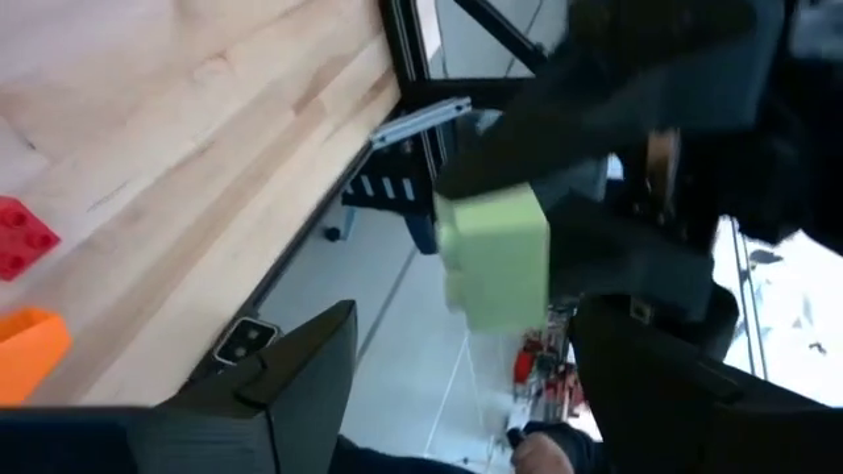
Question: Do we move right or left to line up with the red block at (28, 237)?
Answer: left

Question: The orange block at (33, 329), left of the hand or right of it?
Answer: left

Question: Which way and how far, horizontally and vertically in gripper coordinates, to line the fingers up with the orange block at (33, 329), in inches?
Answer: left 8.6, then down 2.6

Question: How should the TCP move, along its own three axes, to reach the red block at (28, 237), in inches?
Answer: left 8.8, then down 0.8, then forward 4.6

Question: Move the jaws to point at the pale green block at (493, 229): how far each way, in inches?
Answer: right 0.2, then up 1.0

